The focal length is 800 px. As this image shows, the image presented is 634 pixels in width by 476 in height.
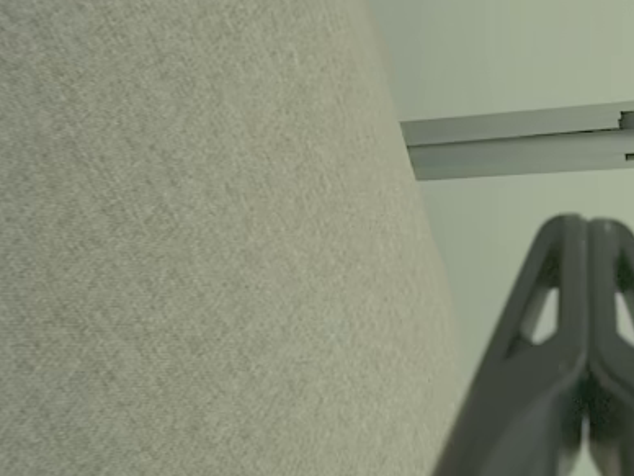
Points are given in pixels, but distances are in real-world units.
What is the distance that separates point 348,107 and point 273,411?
0.117 meters

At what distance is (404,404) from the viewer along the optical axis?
352 mm

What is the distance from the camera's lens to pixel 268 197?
259mm

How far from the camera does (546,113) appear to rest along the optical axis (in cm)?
73.3

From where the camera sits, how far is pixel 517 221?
815mm

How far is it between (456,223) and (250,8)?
0.609m

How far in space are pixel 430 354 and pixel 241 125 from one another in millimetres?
177

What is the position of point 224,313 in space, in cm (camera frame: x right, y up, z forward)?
(-2.4, -2.1, 24.0)

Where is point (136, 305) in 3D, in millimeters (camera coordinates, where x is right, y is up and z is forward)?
(-41, -16, 211)

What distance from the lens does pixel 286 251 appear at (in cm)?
26.9

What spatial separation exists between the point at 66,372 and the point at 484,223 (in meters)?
0.673

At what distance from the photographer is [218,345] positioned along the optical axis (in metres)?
0.237

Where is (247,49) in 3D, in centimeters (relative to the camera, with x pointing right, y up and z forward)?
(-2.0, 5.7, 25.3)

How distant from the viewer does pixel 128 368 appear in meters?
0.208

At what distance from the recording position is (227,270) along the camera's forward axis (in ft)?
0.791

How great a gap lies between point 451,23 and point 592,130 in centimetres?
16.8

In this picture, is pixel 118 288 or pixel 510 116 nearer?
pixel 118 288

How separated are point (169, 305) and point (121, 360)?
0.020 metres

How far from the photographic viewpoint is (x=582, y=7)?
2.157ft
